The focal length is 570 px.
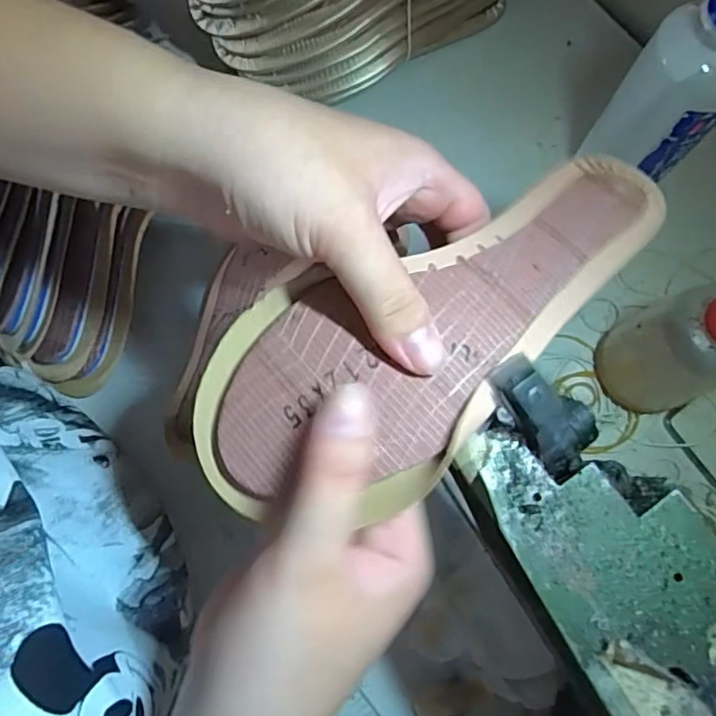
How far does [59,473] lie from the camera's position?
0.307 meters

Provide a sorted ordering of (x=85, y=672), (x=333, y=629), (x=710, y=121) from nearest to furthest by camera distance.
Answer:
1. (x=333, y=629)
2. (x=85, y=672)
3. (x=710, y=121)

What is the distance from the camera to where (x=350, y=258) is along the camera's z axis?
0.184 meters

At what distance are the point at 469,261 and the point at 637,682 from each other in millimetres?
158

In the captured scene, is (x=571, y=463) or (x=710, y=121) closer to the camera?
(x=571, y=463)

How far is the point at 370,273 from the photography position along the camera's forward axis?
0.186 m

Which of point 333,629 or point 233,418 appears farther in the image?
point 233,418

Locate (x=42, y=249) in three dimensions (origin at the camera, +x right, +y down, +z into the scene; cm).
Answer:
(-21.3, -7.3, 38.2)

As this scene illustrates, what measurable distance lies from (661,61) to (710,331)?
0.142 m

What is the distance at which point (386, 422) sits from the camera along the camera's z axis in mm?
203

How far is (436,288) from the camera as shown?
214mm

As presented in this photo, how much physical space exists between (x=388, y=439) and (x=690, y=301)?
213 mm

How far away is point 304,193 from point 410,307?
0.051 m

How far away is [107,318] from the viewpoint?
0.385 m

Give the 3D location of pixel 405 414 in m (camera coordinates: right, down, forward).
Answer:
(0.017, 0.020, 0.203)

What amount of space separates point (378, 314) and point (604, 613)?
12.9cm

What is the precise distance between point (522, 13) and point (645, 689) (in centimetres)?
45.7

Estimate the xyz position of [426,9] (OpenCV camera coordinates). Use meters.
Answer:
(0.047, -0.239, 0.389)

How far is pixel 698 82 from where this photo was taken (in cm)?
28.9

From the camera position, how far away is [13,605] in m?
0.202

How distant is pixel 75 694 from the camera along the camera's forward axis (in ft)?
0.631

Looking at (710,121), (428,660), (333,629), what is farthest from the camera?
(428,660)

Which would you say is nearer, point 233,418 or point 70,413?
point 233,418
